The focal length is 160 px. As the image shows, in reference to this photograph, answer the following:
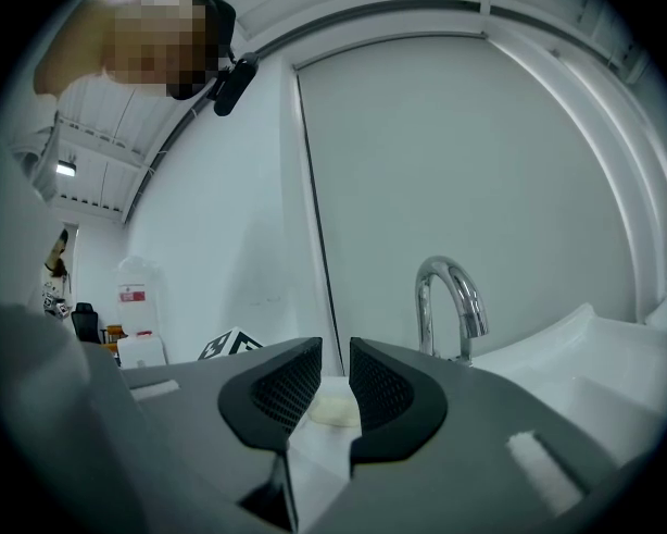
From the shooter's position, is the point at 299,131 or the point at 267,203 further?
the point at 299,131

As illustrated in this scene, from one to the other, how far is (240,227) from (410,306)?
553mm

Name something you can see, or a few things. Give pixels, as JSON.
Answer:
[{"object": "ceiling lamp", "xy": [63, 170]}]

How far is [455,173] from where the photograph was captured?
397mm

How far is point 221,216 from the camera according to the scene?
50.8cm

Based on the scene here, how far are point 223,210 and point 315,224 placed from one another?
1.129 feet

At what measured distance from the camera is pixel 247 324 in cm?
43.3

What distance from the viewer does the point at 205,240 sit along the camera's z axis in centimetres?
53.3

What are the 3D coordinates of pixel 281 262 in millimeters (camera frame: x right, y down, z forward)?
(-130, -11, 402)

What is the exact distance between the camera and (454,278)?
124 mm

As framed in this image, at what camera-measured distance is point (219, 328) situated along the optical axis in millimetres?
477

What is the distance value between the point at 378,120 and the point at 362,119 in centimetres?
6.7

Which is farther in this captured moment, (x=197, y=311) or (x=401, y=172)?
(x=197, y=311)

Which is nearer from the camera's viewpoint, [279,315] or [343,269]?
[279,315]

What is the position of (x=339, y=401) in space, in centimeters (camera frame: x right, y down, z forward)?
(1.2, 27.4, 28.1)

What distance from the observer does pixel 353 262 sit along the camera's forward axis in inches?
19.24

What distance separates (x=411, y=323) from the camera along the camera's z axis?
16.52 inches

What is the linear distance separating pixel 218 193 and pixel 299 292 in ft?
1.706
